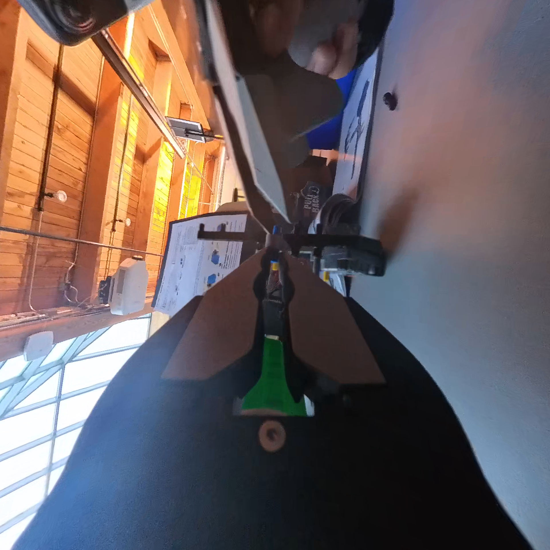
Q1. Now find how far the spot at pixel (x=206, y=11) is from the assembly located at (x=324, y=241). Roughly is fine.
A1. It comes to 5 inches.

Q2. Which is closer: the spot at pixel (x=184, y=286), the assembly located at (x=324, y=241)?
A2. It looks like the assembly located at (x=324, y=241) is nearer.

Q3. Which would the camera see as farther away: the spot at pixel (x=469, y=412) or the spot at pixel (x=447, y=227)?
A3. The spot at pixel (x=447, y=227) lies farther out.

